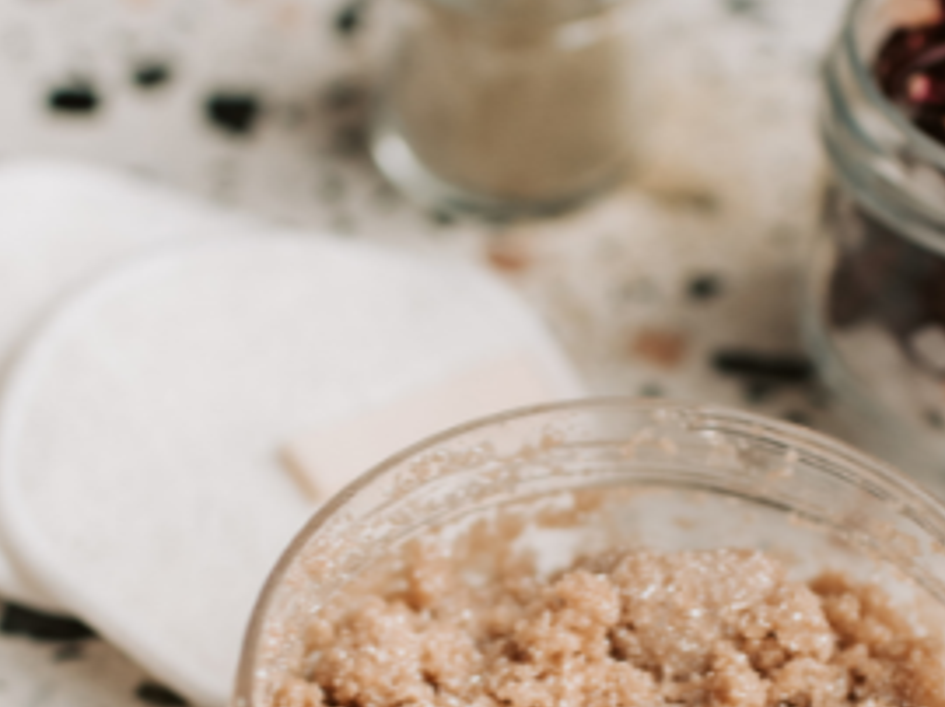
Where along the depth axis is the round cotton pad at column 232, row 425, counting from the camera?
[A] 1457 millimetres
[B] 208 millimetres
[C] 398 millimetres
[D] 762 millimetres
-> C
